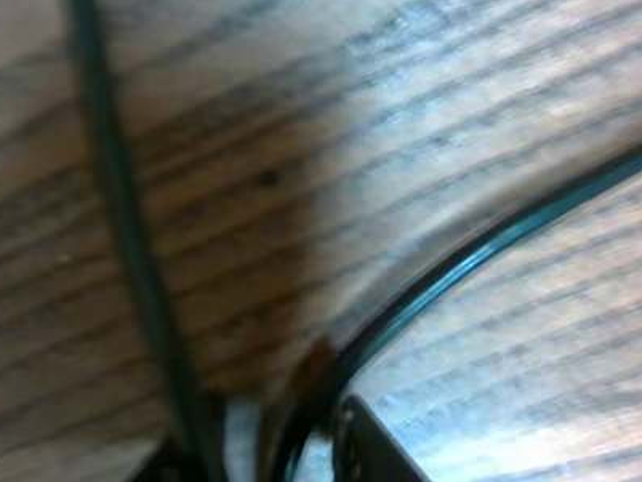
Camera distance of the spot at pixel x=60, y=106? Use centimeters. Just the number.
8.0
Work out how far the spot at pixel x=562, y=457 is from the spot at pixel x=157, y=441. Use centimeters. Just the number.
8.0
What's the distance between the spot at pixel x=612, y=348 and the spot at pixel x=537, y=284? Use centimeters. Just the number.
2.1
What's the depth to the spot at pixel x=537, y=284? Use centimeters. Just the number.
9.8
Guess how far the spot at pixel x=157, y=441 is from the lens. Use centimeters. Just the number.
9.6
